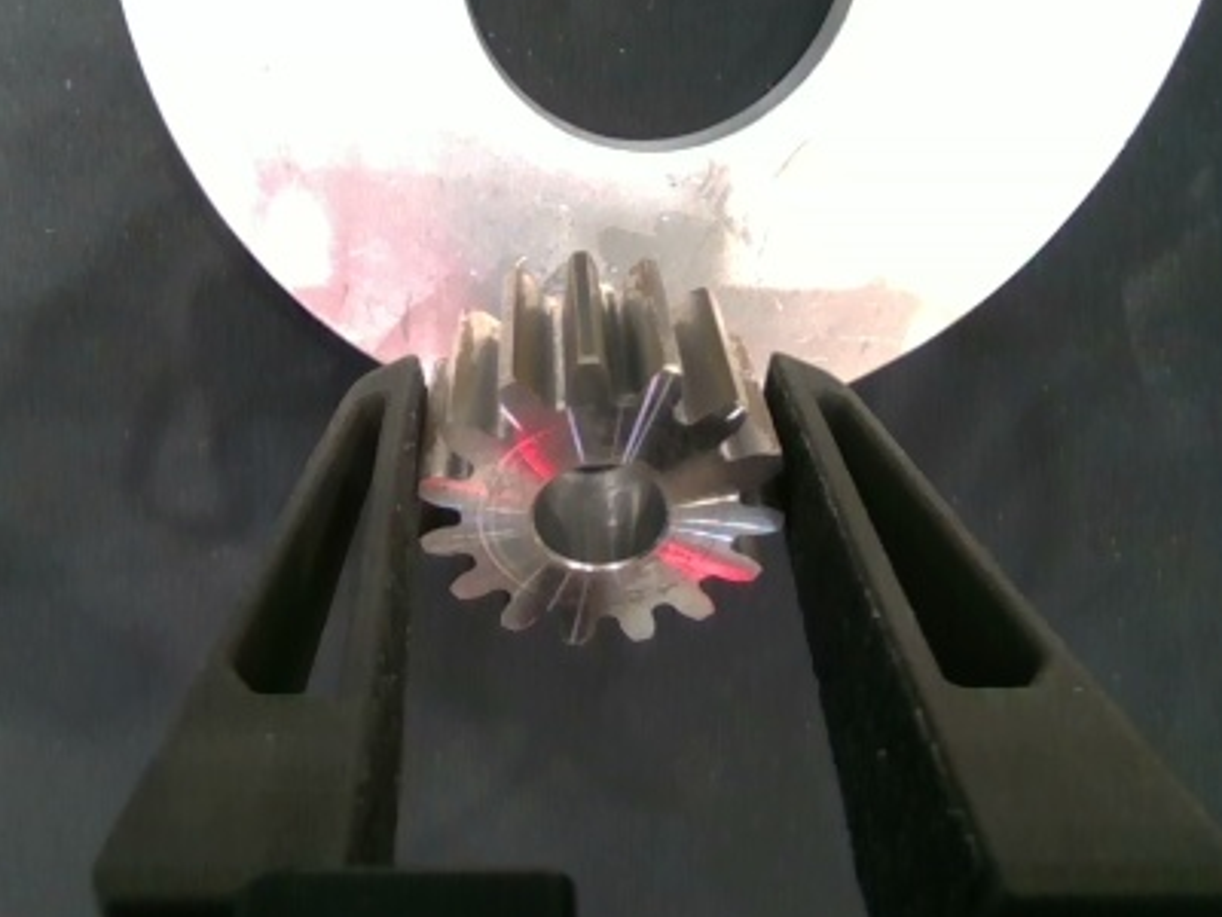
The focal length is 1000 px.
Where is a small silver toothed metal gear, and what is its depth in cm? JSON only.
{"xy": [603, 438], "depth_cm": 10.8}
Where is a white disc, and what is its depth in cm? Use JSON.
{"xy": [856, 206], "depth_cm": 13.8}
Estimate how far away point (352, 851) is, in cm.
6.7
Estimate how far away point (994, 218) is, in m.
0.138
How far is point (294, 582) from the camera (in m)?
0.089
